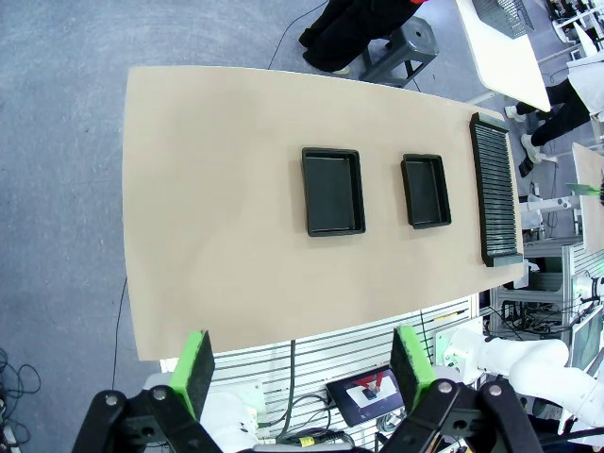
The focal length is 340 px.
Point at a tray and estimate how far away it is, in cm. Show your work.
Pixel: (332, 170)
Endpoints: (330, 149), (336, 234)
Apparent size = √((336 − 330)² + (234 − 149)²) = 85 px
Actual size ≈ 18.7 cm
Depth = focal length × actual size / apparent size = 340 × 18.7 / 85 = 74.8 cm
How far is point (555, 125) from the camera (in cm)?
214.9
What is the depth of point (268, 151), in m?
0.698
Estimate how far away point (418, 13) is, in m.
2.163
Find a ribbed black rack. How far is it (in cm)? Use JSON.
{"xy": [487, 131], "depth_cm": 96.0}
